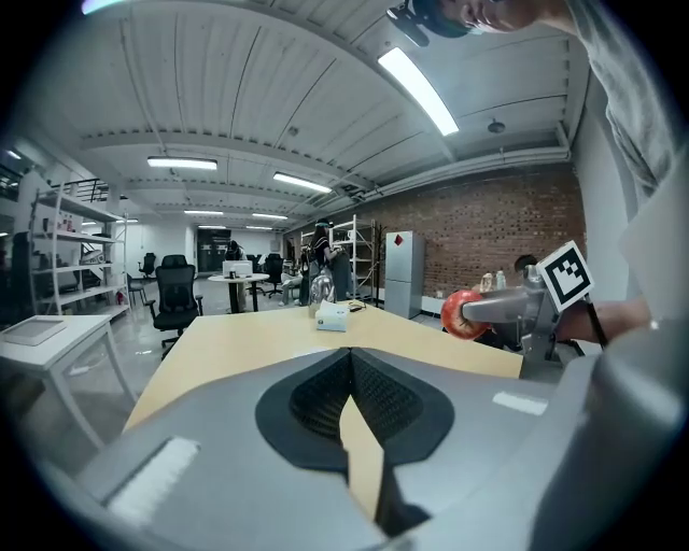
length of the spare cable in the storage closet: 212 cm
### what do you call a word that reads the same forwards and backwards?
a palindrome

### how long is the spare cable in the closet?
212 cm

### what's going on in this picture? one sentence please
a gripper is pointed at a light wooden table in a big workshop-like office, while another gripper off to the right holds up a red fruit that looks like an apple.

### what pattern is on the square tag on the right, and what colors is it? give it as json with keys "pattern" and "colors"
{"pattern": "blocky square marker", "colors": ["black", "white"]}

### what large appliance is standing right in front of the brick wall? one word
fridge

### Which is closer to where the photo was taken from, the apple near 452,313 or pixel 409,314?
The apple near 452,313

